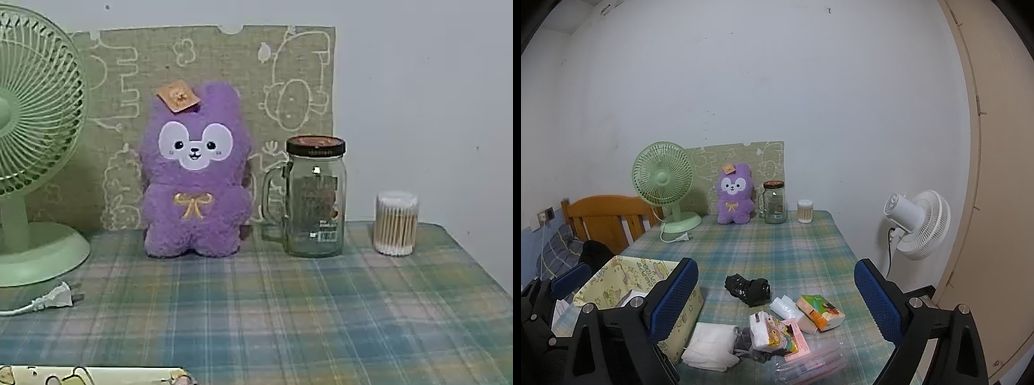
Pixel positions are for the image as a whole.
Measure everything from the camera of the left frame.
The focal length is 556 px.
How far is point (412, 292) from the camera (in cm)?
58.4
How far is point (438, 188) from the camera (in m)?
0.775
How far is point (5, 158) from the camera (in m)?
0.540
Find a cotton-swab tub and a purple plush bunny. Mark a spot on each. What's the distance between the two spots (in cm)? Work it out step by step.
Cotton-swab tub: pixel (395, 223), depth ~ 66.5 cm
Purple plush bunny: pixel (195, 173), depth ~ 65.9 cm
Difference in the image plane ~ 25.4 cm
Depth difference = 66.5 - 65.9 = 0.6 cm
Straight-line distance = sqrt(difference in the image plane**2 + depth difference**2) = sqrt(25.4**2 + 0.6**2) = 25.4 cm
